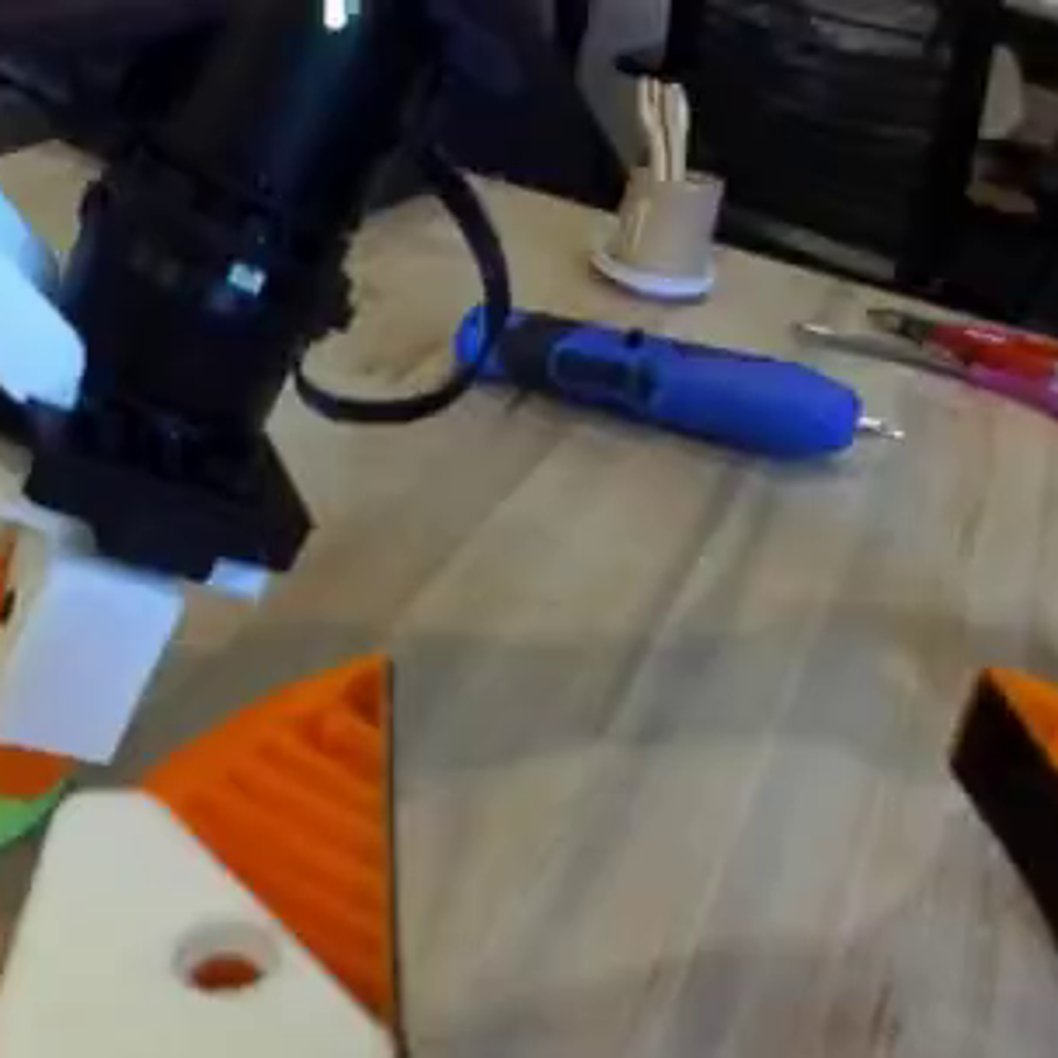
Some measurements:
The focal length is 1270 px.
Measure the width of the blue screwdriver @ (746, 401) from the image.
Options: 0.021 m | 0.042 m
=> 0.042 m
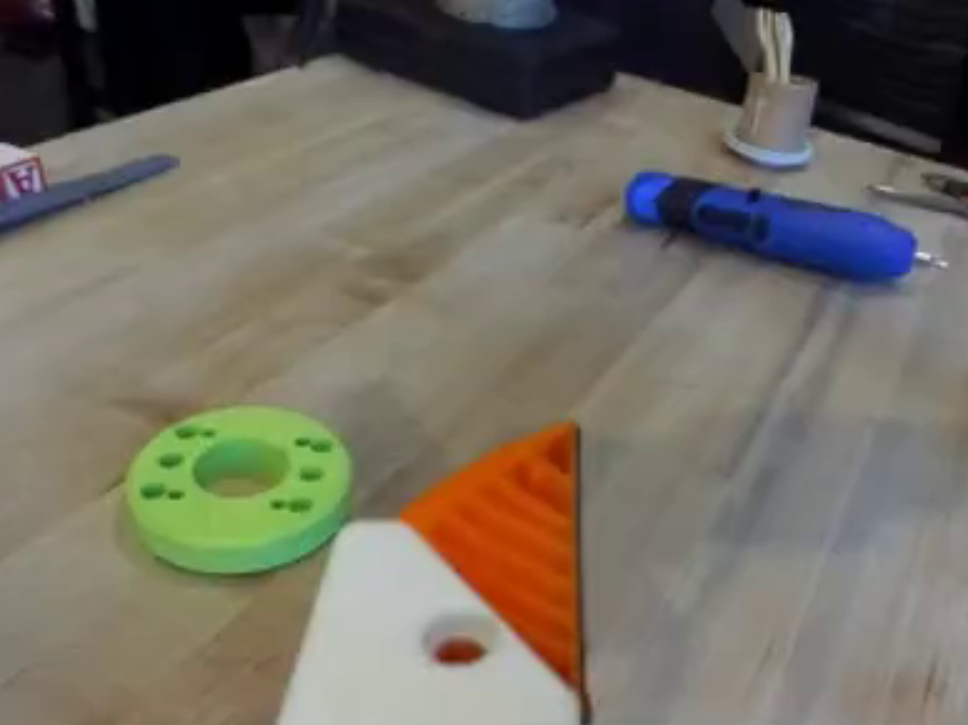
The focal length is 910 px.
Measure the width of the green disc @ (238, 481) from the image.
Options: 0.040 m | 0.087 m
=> 0.087 m
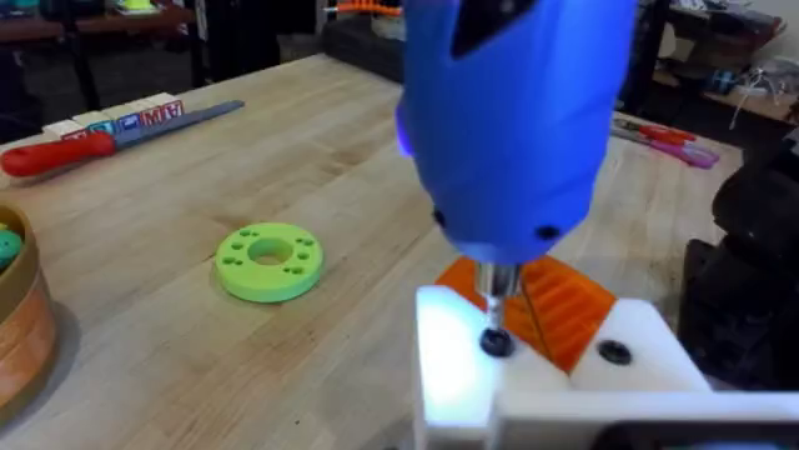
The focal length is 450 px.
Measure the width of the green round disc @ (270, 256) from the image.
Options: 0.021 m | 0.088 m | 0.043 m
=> 0.088 m
